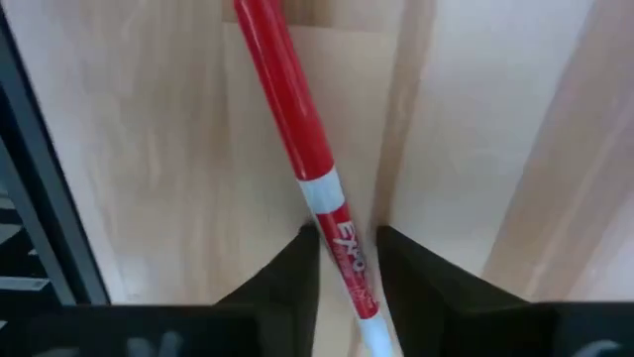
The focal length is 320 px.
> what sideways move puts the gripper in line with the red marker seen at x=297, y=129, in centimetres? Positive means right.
-1.5
